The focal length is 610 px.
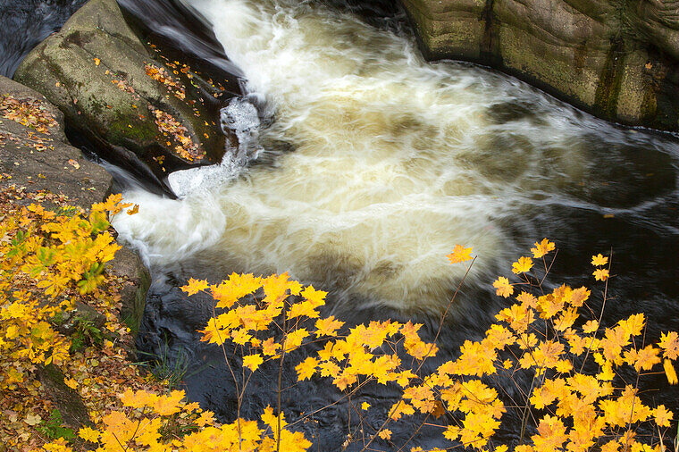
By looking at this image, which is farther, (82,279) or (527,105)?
(527,105)

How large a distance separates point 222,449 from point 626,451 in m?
2.29

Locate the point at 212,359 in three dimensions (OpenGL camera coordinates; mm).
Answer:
(-996, -1053, -5000)

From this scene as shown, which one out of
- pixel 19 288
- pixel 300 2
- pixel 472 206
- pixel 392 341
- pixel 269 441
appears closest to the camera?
pixel 269 441

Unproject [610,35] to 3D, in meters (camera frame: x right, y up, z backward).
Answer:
(3.42, 2.41, -7.30)

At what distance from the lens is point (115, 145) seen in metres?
6.55

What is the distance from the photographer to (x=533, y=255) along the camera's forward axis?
592 centimetres

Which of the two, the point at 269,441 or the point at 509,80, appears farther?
the point at 509,80

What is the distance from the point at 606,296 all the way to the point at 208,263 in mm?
3672

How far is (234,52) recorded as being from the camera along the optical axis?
28.3 feet

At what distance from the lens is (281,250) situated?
19.7ft

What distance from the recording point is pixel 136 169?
657 centimetres

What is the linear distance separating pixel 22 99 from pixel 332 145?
3.23 meters

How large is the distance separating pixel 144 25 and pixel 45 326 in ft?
16.3

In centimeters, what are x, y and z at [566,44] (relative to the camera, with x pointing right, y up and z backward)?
(298, 239, -766)

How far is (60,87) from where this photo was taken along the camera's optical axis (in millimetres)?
6527

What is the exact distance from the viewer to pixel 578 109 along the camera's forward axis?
802 centimetres

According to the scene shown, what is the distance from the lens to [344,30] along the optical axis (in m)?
9.35

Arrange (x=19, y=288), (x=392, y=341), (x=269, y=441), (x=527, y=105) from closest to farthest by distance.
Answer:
1. (x=269, y=441)
2. (x=19, y=288)
3. (x=392, y=341)
4. (x=527, y=105)

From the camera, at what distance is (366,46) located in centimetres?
913

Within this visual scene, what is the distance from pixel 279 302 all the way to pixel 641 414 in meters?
2.40

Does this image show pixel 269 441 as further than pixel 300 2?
No

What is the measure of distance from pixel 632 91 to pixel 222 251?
5.52m
